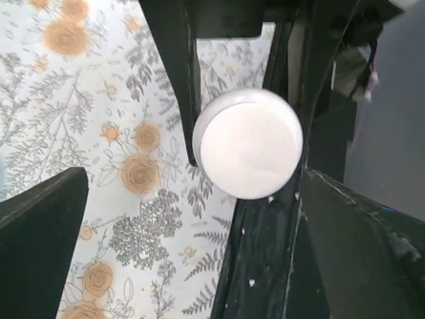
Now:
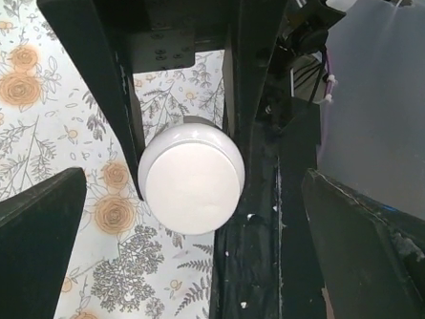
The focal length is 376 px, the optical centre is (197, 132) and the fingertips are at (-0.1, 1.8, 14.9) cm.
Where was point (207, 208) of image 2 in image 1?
[262, 173]
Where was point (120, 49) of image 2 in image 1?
[189, 7]
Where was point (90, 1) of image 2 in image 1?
out of view
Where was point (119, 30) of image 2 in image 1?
out of view
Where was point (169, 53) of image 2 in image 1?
[235, 20]
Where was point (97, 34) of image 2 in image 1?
out of view
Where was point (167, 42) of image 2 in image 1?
[236, 6]
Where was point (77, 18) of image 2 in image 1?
out of view
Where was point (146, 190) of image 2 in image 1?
[201, 146]
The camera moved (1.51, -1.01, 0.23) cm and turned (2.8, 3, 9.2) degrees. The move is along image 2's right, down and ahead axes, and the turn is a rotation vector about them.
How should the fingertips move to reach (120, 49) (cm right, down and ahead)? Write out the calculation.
Same point in image 1: (189, 7)
Lens distortion: small
Corrected for the turn = (189, 7) rotated by (-2.8, -3, -9.2) degrees = (151, 31)
Parallax in x = 151 - 120 = 31 px
Pixels from centre = 151 - 197 = -46 px
Depth = (focal length * move right - pixels from centre * move ahead) / parallax = (376 * 1.51 - (-46) * 0.23) / 31 = (567.76 - (-10.58)) / 31 = 578.34 / 31 = 18.7 cm
Right of the camera = (x - centre x) * depth / focal length = (120 - 197) * 18.7 / 376 = -3.8 cm
Down from the camera = (y - centre y) * depth / focal length = (49 - 132) * 18.7 / 376 = -4.1 cm
From the fingertips = (right, down, depth) - fingertips = (-3.8, -4.1, 18.7) - (-0.1, 1.8, 14.9) = (-3.7, -5.9, 3.8) cm
Between the fingers? no
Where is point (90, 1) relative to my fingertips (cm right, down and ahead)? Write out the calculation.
Same point in image 1: out of view, so can't triangulate
Depth by eye ~ 14.0 cm
Right of the camera = (x - centre x) * depth / focal length = (90 - 197) * 14.0 / 376 = -4.0 cm
Down from the camera = (y - centre y) * depth / focal length = (1 - 132) * 14.0 / 376 = -4.9 cm
From the fingertips = (right, down, depth) - fingertips = (-4.0, -4.9, 14.0) - (-0.1, 1.8, 14.9) = (-3.9, -6.7, -0.9) cm
Between the fingers? no
